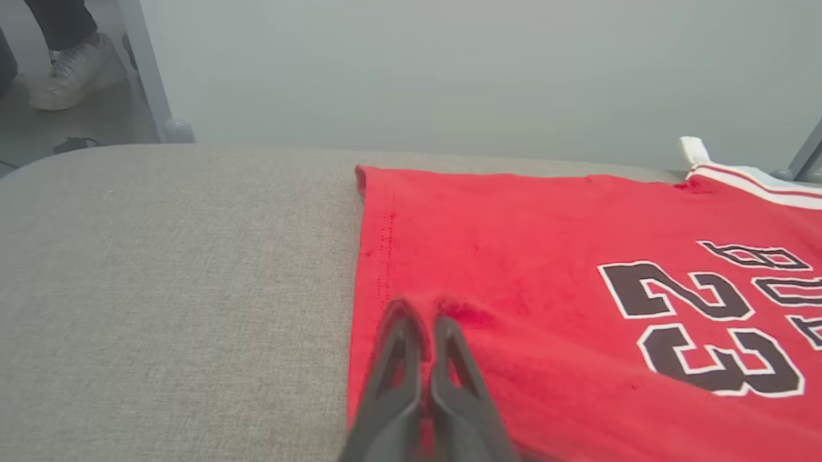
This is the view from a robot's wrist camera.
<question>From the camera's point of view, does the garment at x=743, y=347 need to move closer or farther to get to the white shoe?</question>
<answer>farther</answer>
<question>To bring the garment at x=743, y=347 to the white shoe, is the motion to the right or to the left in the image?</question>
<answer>left</answer>
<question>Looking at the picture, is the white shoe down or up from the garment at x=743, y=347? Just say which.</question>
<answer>up</answer>
